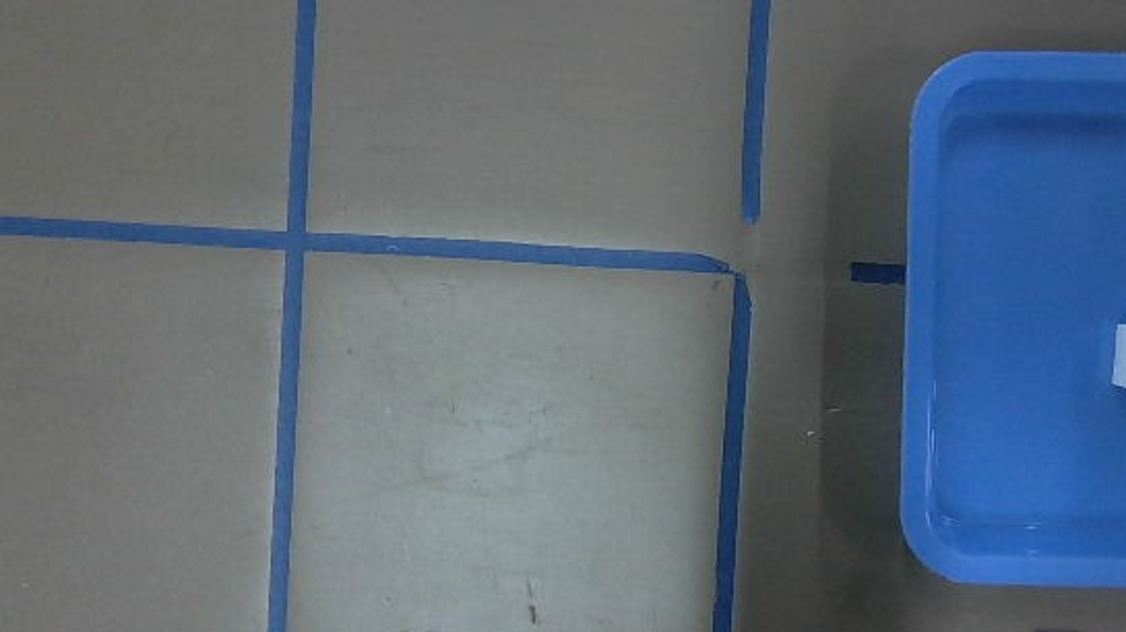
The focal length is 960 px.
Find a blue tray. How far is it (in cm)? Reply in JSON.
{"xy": [1096, 193], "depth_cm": 50.5}
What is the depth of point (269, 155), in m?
0.52
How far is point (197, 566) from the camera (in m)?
0.53
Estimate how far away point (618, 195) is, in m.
0.51
